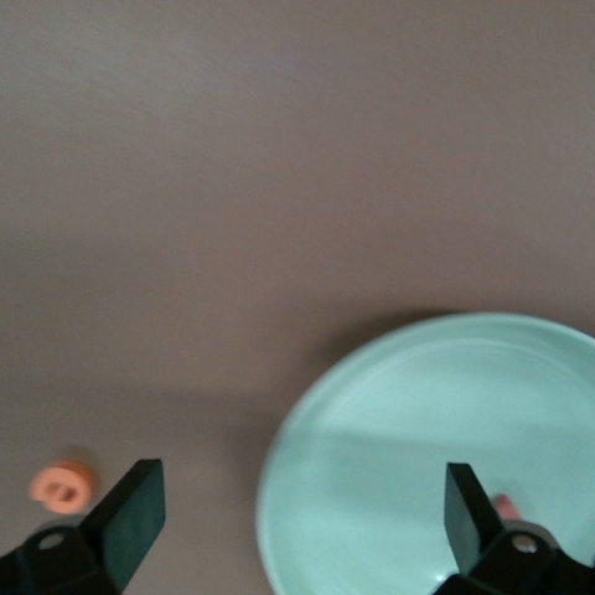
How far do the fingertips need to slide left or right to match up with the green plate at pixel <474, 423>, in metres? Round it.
0.08 m to the right
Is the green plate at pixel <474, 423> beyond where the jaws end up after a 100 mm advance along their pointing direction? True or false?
False
